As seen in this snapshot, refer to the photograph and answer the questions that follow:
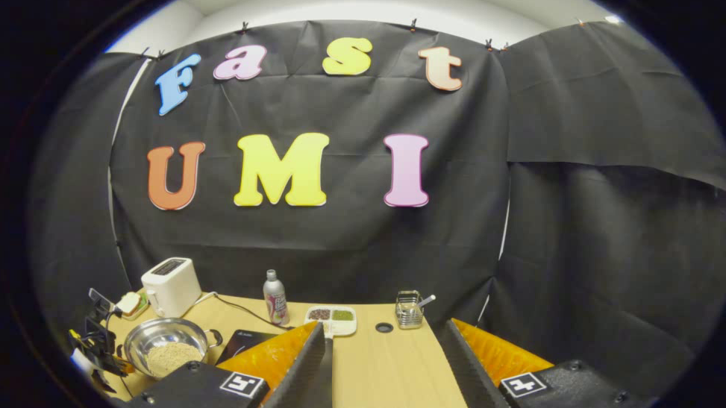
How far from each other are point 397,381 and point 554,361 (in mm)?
549

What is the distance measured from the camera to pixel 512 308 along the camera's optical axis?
0.71 m

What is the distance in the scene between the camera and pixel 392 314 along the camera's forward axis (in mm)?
694

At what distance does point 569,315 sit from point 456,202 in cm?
62.8

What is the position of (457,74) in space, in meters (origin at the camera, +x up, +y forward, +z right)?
(0.675, 0.869, 0.397)

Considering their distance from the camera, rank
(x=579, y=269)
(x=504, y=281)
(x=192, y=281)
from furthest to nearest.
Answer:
(x=504, y=281) > (x=192, y=281) > (x=579, y=269)

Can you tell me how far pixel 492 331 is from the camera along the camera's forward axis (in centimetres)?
77.3

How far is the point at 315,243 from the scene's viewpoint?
871 mm

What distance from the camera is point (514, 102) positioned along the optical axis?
78.6cm

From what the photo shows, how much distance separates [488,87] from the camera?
33.49 inches

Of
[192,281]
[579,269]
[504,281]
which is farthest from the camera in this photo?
[504,281]

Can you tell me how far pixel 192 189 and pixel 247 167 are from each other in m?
0.27

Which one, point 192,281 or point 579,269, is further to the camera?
point 192,281

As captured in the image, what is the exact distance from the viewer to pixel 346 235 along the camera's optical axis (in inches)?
34.36

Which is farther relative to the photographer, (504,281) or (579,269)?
(504,281)

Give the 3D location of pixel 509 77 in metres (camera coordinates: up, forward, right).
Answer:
(0.679, 0.792, 0.630)

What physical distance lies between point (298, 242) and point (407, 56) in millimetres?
1015

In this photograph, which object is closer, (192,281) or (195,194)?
(192,281)

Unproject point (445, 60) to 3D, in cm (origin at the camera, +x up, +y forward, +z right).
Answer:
(77.0, 87.3, 35.2)

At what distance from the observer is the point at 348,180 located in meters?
0.88

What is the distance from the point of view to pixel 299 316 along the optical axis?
67.8cm

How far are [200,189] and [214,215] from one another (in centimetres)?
14.3

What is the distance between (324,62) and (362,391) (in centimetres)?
127.9
